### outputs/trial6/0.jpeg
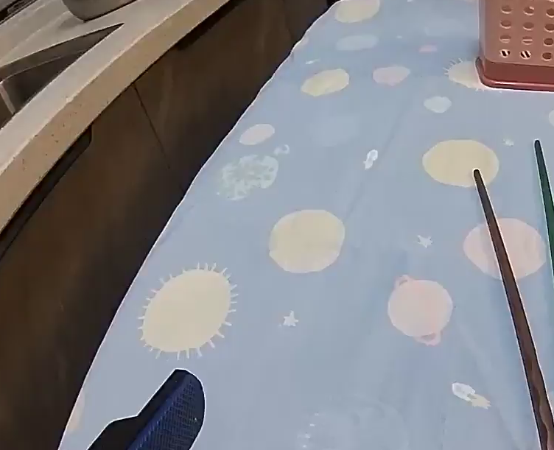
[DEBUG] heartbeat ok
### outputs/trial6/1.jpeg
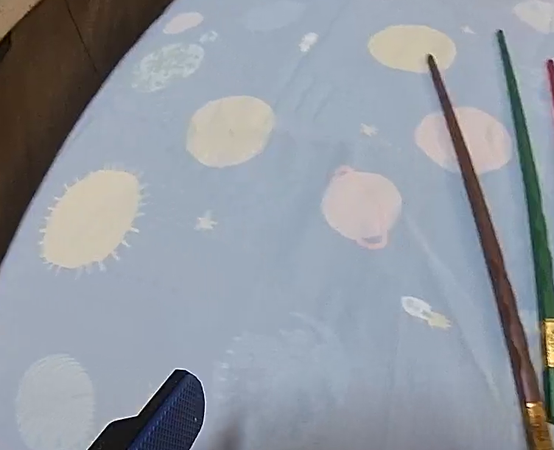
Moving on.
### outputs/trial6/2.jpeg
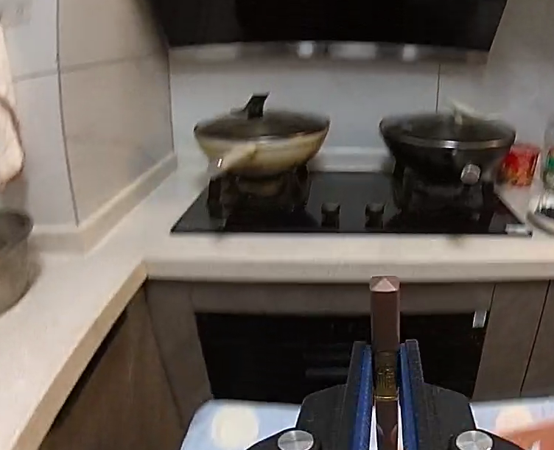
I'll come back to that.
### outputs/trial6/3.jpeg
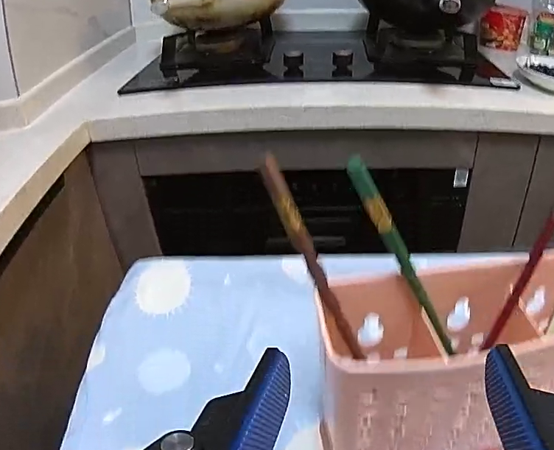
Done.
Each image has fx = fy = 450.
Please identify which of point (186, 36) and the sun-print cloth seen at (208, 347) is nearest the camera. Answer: the sun-print cloth seen at (208, 347)
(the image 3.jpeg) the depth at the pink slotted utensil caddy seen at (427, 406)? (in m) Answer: 0.215 meters
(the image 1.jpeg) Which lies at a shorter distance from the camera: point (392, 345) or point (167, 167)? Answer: point (392, 345)
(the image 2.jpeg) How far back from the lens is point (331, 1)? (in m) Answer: 1.035 meters
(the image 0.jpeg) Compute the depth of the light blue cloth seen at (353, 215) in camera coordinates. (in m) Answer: 0.287 meters
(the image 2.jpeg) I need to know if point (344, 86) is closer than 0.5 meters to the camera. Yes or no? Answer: no
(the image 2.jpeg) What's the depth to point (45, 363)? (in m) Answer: 0.552 meters
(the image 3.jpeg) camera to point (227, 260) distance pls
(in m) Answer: 0.444 meters
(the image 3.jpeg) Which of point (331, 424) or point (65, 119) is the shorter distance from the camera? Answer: point (331, 424)
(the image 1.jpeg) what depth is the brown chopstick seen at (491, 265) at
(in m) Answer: 0.166 meters
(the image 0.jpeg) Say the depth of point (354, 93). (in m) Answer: 0.393 meters
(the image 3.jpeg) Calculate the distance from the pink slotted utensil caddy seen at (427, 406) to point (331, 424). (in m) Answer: 0.062 meters
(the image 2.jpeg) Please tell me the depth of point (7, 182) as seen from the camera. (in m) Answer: 0.767 meters
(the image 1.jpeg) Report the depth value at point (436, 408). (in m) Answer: 0.141 meters
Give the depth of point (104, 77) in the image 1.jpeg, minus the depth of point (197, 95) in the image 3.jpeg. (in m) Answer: -0.189 meters
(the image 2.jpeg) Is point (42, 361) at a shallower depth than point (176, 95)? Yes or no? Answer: yes
